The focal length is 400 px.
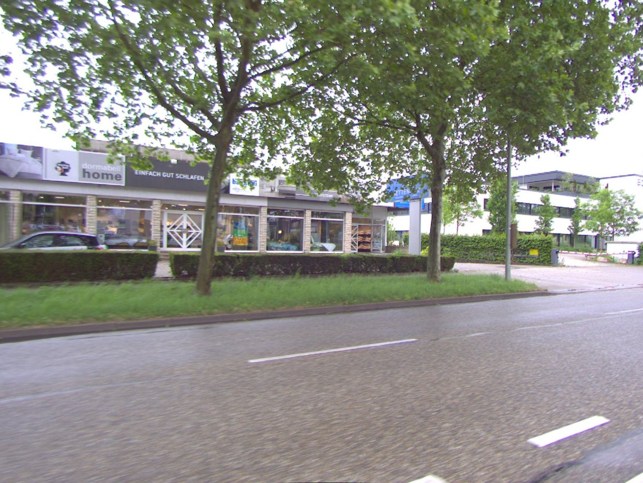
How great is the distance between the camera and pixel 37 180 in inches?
739

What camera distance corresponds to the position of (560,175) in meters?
53.4

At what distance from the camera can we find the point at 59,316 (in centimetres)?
740

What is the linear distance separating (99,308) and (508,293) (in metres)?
11.6

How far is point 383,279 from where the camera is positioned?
1323 centimetres

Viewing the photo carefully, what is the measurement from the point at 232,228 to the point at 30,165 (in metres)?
11.8

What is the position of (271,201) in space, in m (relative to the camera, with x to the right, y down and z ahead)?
(-3.03, -2.32, 24.28)

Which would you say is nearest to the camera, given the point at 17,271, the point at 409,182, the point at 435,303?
the point at 435,303

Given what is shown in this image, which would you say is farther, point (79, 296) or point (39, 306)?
point (79, 296)

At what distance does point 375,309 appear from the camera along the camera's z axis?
10.0 meters

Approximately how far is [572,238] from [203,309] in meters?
55.8

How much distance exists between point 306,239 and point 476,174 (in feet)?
42.2

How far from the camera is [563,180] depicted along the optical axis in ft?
171

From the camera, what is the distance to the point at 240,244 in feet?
89.4

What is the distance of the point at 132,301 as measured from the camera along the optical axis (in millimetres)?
8275

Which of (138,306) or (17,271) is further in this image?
(17,271)

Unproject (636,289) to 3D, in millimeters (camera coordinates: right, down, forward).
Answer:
(11360, 1665, 14011)

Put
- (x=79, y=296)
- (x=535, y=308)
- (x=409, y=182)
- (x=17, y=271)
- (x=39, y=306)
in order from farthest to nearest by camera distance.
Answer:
(x=409, y=182), (x=17, y=271), (x=535, y=308), (x=79, y=296), (x=39, y=306)

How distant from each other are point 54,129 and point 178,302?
23.9 ft

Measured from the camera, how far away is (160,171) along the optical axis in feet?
69.3

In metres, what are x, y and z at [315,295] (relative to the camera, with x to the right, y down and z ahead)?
(-0.14, 1.31, 10.07)

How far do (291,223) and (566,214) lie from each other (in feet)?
118

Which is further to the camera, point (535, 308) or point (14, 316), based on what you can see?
point (535, 308)
